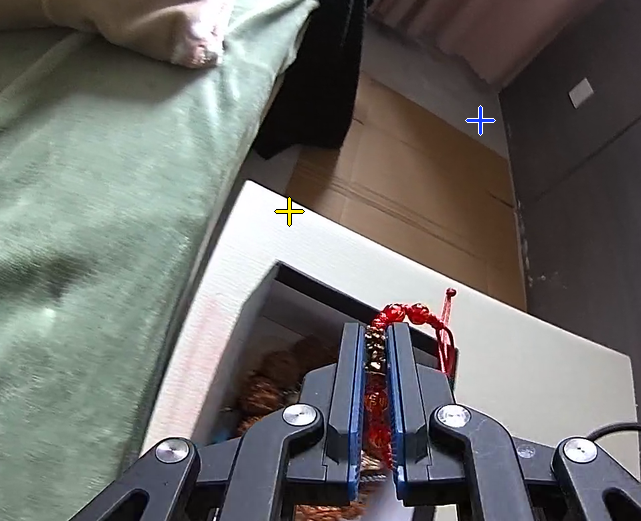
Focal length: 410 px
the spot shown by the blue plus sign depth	134.3 cm
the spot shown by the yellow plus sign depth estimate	26.6 cm
